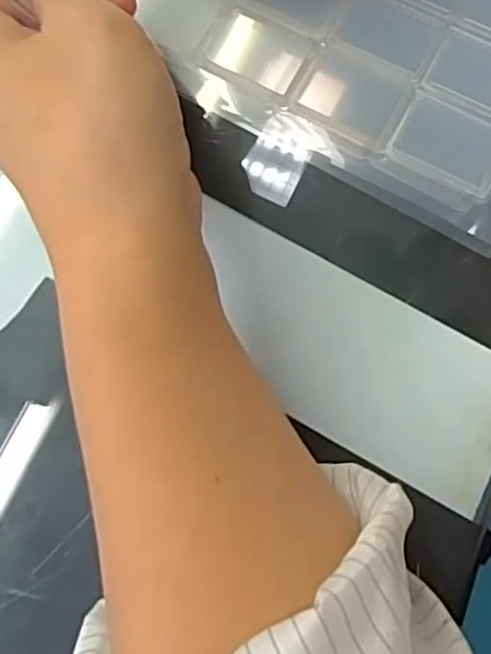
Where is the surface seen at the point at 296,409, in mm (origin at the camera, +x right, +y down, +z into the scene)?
(20, 26, 233)

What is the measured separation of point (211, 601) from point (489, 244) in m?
0.136

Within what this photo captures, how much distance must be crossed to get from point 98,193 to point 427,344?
0.129 meters

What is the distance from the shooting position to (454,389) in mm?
223

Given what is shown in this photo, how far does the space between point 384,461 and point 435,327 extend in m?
0.049

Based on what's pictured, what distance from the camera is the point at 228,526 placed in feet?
0.551

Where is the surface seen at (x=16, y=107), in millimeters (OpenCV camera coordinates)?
(-61, -59, 164)

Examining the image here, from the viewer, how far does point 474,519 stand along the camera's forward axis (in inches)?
8.63

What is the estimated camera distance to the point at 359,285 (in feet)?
0.756

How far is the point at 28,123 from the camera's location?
0.163 metres

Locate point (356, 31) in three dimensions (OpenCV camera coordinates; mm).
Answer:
(43, -115, 217)

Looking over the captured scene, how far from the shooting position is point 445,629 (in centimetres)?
18.8

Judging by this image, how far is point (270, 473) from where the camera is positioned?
0.574 feet

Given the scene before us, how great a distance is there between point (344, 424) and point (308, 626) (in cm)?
8.9

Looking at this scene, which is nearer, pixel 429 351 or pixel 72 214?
pixel 72 214

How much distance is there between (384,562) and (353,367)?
8.1cm

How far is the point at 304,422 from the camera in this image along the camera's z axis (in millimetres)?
233

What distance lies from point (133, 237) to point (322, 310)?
93 millimetres

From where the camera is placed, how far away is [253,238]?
9.34 inches

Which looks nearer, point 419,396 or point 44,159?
point 44,159

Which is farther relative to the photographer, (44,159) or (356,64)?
(356,64)
